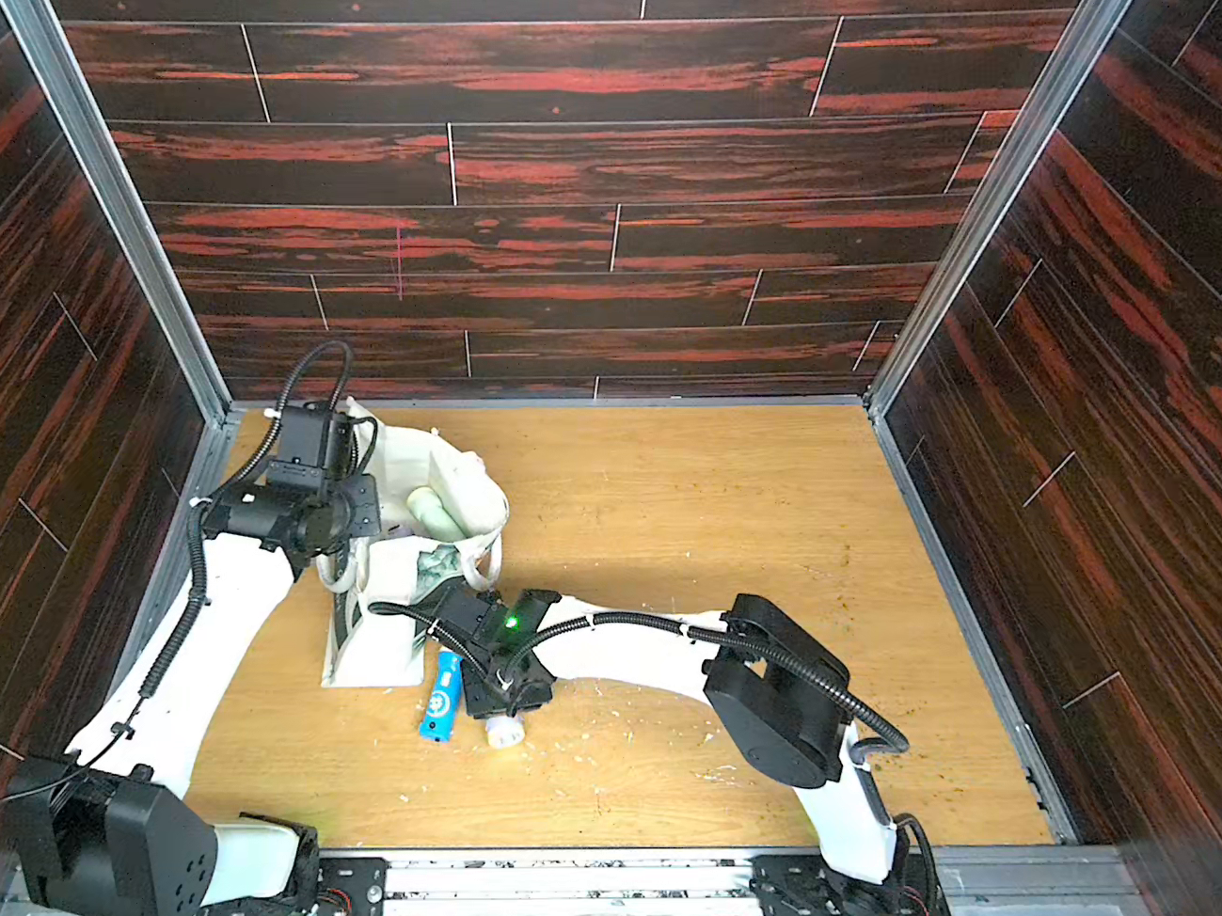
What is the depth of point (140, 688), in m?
0.43
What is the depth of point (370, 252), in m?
1.00
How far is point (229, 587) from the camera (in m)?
0.49
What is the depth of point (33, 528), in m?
0.81
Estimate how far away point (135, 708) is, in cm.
42.8
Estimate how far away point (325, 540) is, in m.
0.59
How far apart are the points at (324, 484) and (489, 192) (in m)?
0.52
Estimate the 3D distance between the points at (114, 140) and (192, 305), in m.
0.26
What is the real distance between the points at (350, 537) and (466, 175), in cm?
50.7
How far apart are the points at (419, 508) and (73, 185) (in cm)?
59.8
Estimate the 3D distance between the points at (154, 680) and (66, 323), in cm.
61.4
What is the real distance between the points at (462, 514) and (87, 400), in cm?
50.5
